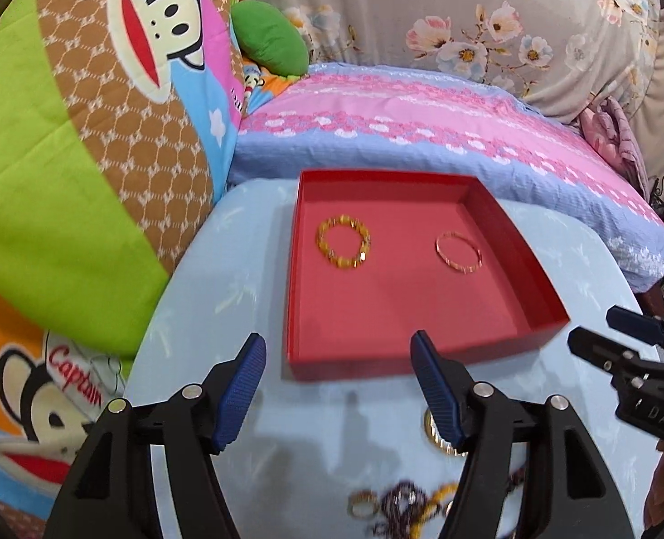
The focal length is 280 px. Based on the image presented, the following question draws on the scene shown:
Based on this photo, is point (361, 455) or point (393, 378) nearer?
point (361, 455)

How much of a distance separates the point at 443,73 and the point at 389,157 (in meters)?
0.87

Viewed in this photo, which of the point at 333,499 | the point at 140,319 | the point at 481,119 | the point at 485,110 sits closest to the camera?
the point at 333,499

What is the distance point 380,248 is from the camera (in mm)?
303

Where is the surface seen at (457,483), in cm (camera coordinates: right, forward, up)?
(9.2, 14.6, -15.9)

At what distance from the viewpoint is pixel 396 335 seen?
233mm

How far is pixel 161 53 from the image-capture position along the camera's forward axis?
8.06 inches

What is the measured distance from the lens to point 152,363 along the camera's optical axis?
20.4 cm

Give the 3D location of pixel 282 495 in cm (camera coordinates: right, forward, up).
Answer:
(-3.5, 14.5, -15.8)

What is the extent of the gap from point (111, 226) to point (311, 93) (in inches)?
23.71

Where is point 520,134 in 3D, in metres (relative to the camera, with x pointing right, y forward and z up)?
(0.505, 0.558, 0.360)

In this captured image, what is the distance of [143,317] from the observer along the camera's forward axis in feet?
0.77

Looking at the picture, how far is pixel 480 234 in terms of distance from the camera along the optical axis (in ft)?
1.06

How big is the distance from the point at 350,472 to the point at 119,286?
25.1 cm

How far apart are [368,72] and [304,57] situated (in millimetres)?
247

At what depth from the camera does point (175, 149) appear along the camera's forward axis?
0.856 ft

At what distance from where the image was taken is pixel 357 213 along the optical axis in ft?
1.12

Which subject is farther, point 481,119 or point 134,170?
point 481,119

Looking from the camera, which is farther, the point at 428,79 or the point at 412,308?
the point at 428,79

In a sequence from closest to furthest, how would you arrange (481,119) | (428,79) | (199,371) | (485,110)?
(199,371) → (481,119) → (485,110) → (428,79)

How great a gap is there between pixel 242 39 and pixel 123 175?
649mm

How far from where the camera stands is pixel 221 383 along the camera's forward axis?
8.1cm

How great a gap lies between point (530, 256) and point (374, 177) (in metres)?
0.21
